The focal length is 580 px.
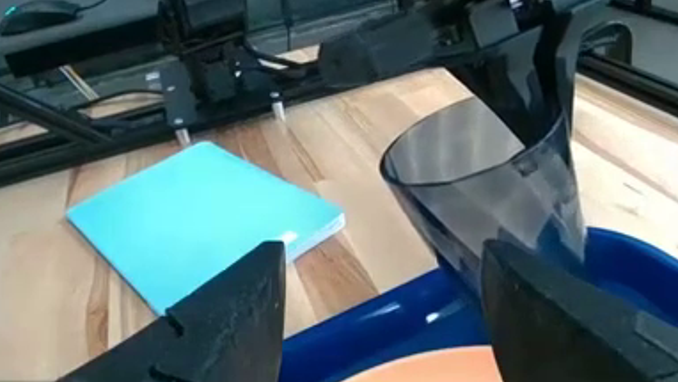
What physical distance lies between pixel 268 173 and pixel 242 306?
1.476 ft

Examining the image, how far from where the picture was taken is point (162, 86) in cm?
70.8

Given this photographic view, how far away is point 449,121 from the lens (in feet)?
0.986

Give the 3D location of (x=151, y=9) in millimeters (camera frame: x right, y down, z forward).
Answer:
(-298, -288, 899)

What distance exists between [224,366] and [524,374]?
47 mm

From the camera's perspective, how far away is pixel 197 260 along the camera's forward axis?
0.434 metres

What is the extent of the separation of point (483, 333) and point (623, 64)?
1.283 ft

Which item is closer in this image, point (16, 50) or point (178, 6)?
point (178, 6)

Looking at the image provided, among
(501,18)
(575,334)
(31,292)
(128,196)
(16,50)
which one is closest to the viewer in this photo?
(575,334)

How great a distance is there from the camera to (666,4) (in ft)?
10.536

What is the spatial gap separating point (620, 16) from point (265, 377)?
11.813 feet

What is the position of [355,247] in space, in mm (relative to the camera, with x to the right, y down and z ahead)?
(12, 42, 429)

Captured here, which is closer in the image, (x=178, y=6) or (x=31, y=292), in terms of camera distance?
(x=31, y=292)

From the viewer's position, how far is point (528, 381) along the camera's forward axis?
0.086m

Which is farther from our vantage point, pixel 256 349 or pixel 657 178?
pixel 657 178

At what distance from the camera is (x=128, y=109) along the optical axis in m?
0.672

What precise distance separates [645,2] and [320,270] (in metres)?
3.431

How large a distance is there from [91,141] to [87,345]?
29.8cm

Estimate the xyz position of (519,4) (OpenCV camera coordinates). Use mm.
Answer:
(81, -84, 256)

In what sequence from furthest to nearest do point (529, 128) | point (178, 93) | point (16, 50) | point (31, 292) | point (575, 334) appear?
point (16, 50) → point (178, 93) → point (31, 292) → point (529, 128) → point (575, 334)

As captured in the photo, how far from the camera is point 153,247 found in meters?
0.456

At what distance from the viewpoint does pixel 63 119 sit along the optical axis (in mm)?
605

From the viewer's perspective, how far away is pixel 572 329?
2.88 inches
